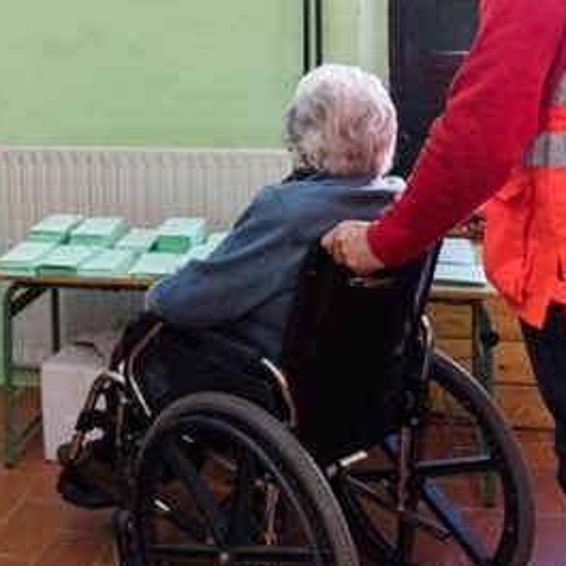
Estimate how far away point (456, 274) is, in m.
2.22
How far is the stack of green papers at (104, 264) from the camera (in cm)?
239.8
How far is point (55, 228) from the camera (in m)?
2.64
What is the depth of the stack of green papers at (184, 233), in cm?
257.0
